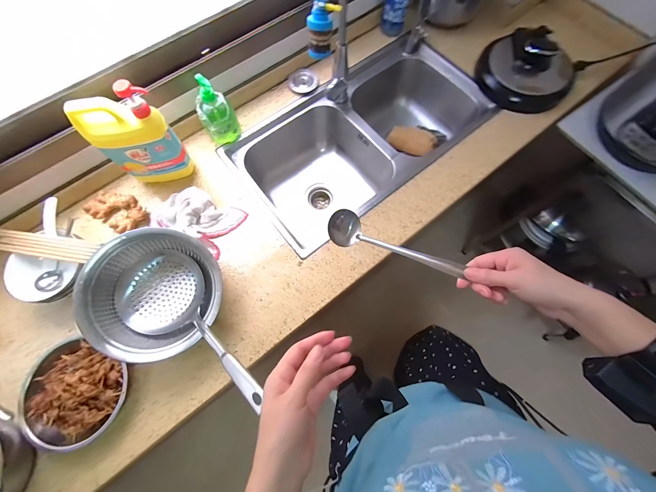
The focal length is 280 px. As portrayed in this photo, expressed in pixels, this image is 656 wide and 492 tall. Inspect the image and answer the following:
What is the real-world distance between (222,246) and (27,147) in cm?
51.6

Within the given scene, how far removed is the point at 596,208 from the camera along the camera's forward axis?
1.163m

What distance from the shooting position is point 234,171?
29.10 inches

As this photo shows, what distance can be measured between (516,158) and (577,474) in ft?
4.953

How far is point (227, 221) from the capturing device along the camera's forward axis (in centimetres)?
66.9

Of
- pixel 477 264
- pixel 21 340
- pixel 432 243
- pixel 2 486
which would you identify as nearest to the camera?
pixel 477 264

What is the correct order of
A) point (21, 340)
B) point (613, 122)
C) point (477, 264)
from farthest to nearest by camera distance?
point (613, 122) → point (21, 340) → point (477, 264)

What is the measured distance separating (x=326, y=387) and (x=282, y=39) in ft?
2.822

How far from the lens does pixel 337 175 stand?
3.067 ft

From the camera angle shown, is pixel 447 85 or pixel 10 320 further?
pixel 447 85

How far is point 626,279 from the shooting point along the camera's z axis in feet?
3.619

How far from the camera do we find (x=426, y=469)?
23.2 centimetres

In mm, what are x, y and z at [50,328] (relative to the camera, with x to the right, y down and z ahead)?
(-619, 183, 614)

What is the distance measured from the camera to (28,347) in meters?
0.599

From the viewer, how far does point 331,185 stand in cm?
94.9

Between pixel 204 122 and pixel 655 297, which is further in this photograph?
pixel 655 297

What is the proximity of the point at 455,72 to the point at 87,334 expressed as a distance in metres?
1.126

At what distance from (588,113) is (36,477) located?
154.4cm

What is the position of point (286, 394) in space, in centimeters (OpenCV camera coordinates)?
(-4.1, 14.5, 27.0)

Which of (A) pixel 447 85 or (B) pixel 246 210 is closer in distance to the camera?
(B) pixel 246 210

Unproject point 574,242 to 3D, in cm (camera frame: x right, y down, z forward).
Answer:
(97.0, -1.2, 108.6)

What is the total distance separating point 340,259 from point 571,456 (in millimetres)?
474

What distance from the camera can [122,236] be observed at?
1.719ft
